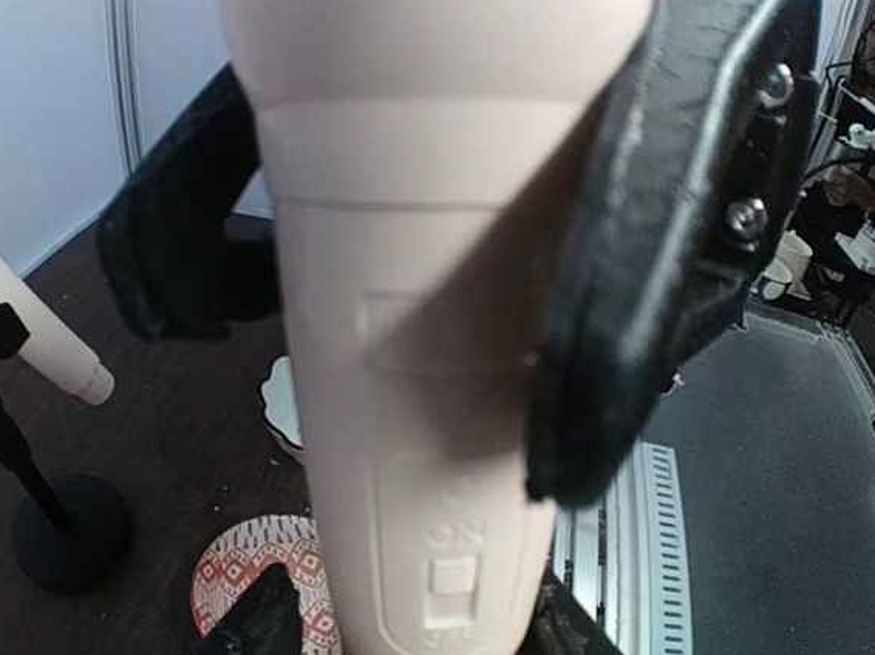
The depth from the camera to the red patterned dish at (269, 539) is 33.9 centimetres.
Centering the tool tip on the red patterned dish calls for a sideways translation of 9.6 centimetres to the left.
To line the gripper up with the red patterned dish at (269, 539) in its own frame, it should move 9.6 centimetres to the left and 19.5 centimetres down.
